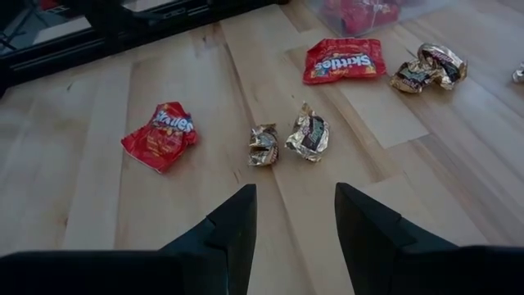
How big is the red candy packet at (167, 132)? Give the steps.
Actual span: about 6.5 cm
Edge pixels: (139, 160), (188, 113)
Span in the image = sqrt((188 - 139)^2 + (160 - 113)^2) = 68 px
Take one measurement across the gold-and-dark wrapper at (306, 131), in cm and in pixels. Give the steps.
Actual span: about 3.0 cm
Edge pixels: (294, 125), (327, 142)
Span in the image = sqrt((327 - 294)^2 + (142 - 125)^2) = 37 px
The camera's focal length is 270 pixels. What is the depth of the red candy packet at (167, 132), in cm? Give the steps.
Depth = focal length * actual span / span in the image = 270 * 6.5 / 68 = 25.8 cm
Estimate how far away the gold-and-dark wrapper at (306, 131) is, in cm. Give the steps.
Depth = focal length * actual span / span in the image = 270 * 3.0 / 37 = 21.9 cm
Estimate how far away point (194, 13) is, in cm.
39.7
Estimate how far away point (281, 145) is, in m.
0.240
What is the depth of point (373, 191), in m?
0.199
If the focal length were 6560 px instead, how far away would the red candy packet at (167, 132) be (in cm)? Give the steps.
Depth = focal length * actual span / span in the image = 6560 * 6.5 / 68 = 627.1 cm
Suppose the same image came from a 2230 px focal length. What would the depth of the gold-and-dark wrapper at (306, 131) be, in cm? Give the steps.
Depth = focal length * actual span / span in the image = 2230 * 3.0 / 37 = 180.8 cm
